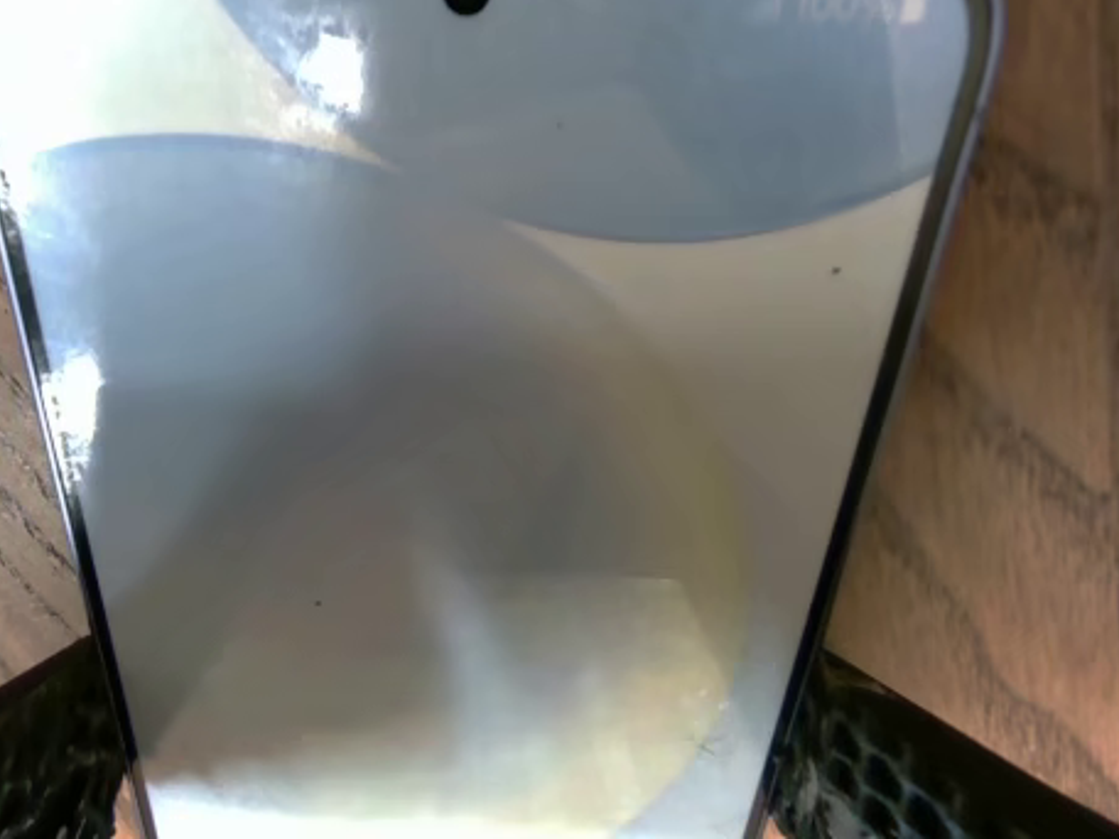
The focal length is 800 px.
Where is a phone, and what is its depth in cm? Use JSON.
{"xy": [472, 226], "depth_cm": 6.4}
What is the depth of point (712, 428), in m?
0.072
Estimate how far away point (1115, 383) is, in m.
0.078
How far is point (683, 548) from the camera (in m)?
0.077
